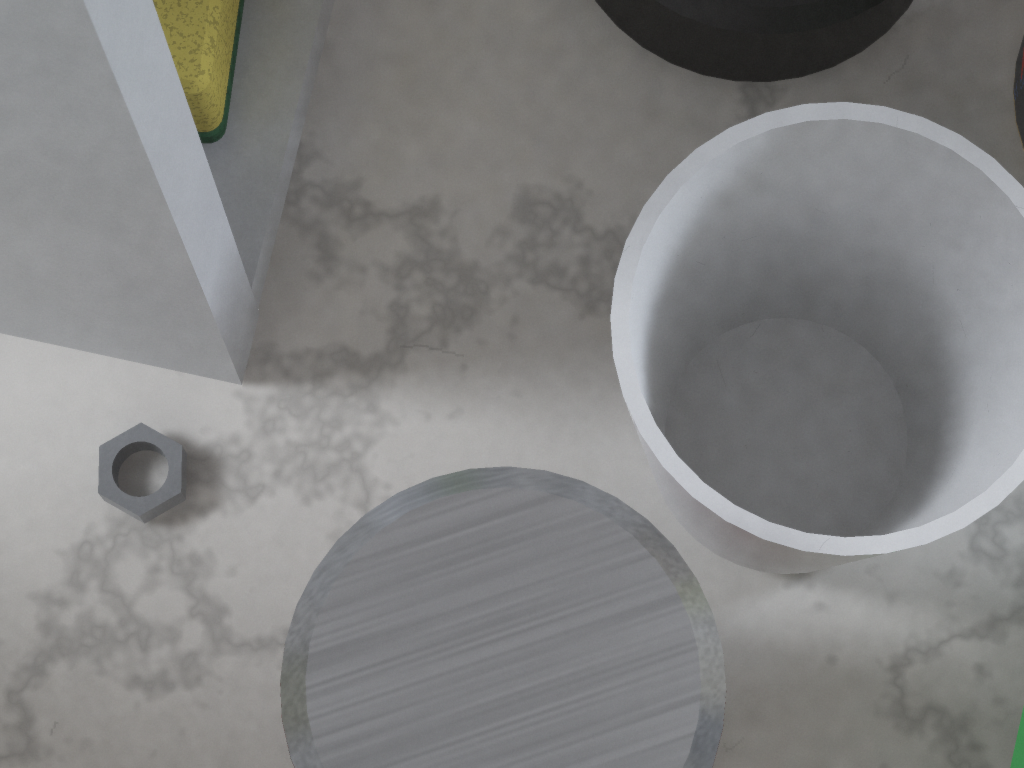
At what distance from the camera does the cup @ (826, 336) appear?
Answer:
Approximately 0.515m
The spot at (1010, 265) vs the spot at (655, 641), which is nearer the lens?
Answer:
The spot at (655, 641)
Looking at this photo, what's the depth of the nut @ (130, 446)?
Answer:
Approximately 0.507m
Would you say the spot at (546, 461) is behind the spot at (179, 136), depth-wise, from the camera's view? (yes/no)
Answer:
Yes
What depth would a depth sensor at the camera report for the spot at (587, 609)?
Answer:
Approximately 0.384m
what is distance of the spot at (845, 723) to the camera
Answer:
Approximately 0.502m
